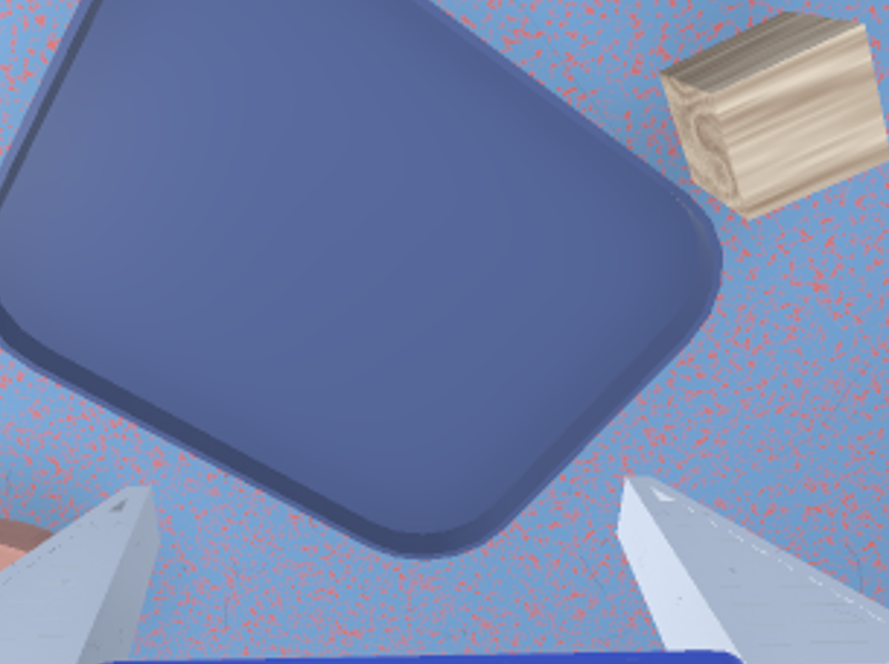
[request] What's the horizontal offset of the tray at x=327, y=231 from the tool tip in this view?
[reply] 0.014 m to the left
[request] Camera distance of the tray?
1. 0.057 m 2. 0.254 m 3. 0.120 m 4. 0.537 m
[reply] 2.
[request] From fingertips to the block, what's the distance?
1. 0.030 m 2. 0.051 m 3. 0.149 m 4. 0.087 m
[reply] 3.
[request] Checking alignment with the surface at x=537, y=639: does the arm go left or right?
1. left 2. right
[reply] 2.
